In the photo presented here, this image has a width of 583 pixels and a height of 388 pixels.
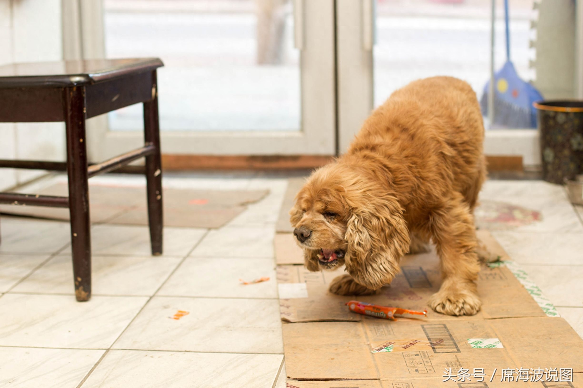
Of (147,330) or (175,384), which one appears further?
(147,330)

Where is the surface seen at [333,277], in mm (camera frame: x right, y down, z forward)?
(172, 343, 2508)

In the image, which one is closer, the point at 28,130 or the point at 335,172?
the point at 335,172

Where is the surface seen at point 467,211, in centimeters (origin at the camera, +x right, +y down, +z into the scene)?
(65, 6, 224)

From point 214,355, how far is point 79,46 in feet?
9.97

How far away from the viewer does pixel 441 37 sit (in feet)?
13.9

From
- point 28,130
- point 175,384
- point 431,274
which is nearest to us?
point 175,384

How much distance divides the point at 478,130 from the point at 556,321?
0.80 metres

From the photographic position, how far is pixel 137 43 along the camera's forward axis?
436 centimetres

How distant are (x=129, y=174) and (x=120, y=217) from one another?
705 mm

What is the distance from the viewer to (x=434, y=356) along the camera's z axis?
1829 mm

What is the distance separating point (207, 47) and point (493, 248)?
8.43 feet

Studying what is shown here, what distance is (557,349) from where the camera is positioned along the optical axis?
6.03ft

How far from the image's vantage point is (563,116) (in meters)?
3.64

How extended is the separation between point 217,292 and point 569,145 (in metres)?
2.44

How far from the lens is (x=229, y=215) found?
3.35m

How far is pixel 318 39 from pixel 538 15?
4.79 feet

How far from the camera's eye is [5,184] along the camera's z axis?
3.70 metres

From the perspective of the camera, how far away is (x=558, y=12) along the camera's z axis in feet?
13.1

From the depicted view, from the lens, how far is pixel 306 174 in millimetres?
4254

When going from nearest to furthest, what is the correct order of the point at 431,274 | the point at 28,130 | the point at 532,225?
1. the point at 431,274
2. the point at 532,225
3. the point at 28,130

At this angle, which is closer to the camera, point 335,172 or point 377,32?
point 335,172

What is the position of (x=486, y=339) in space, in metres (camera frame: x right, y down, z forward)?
(0.62, 0.46, 1.93)
